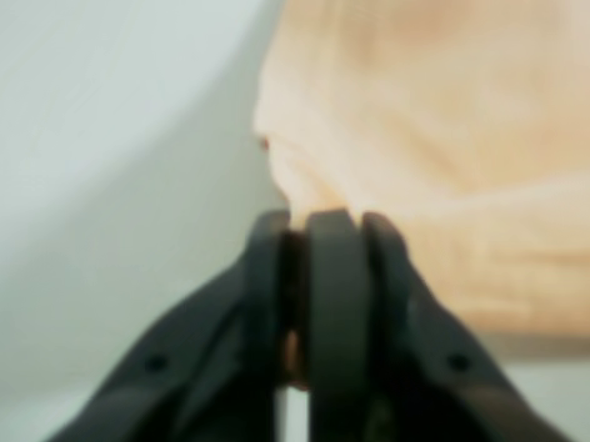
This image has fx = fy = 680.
Question: how far away is point (241, 197) from the camera in this shot
Answer: Approx. 24.2 centimeters

Question: Looking at this photo, would you say point (5, 302) is nearer to the camera than point (470, 88)? True or false?
Answer: False

Question: Estimate the distance between the camera and point (199, 3).
Answer: Approx. 25.9 centimeters

Question: Work out how far point (76, 381) is from the camera's viewpoint.
Answer: Approx. 25.4 centimeters

Question: Give the depth of point (551, 66) relative to the camera.
Answer: Approx. 20.5 centimeters

